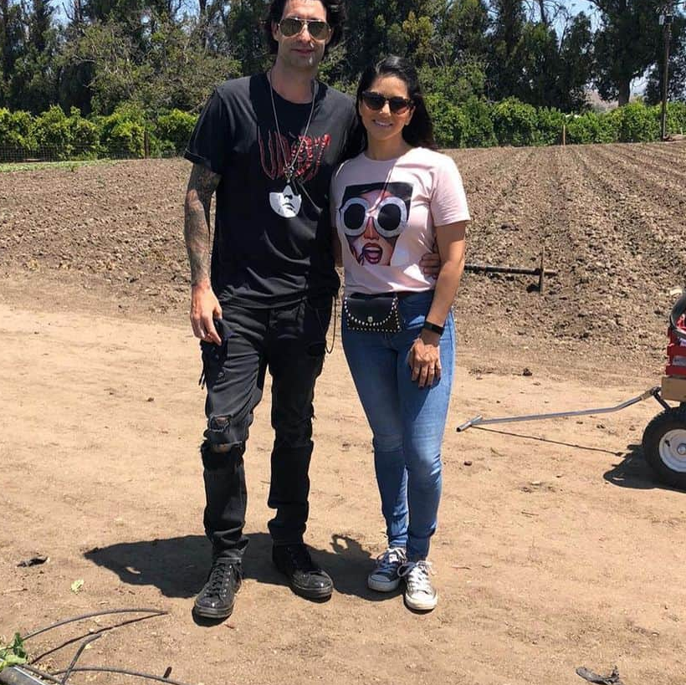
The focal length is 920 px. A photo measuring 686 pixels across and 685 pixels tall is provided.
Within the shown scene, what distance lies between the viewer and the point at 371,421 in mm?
3394

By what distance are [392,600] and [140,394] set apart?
3091mm

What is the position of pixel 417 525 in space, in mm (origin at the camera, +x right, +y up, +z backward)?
(270, -669, -3392)

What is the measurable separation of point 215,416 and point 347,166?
0.98m

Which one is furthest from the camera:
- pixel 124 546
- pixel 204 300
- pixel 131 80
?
pixel 131 80

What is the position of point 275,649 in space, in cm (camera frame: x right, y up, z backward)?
(-22, -101, -306)

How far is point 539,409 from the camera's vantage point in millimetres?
5978

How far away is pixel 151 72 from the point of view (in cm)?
4972

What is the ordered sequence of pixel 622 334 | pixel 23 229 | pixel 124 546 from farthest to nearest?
pixel 23 229 > pixel 622 334 > pixel 124 546

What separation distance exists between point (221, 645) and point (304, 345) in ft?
3.43

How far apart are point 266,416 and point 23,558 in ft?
7.09

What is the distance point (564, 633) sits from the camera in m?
3.22

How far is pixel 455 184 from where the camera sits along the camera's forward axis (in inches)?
121

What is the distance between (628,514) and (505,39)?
2310 inches

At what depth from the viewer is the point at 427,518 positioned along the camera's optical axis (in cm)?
337

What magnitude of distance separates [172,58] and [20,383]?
4774 centimetres

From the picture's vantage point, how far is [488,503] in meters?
4.39

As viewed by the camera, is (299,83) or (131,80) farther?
(131,80)

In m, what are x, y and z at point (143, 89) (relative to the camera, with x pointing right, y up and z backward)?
(-10.79, 13.67, -48.82)

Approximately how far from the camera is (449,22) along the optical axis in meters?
56.5

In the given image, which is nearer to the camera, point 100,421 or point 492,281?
point 100,421

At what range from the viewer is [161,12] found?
5662 centimetres

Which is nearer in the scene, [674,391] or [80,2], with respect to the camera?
[674,391]
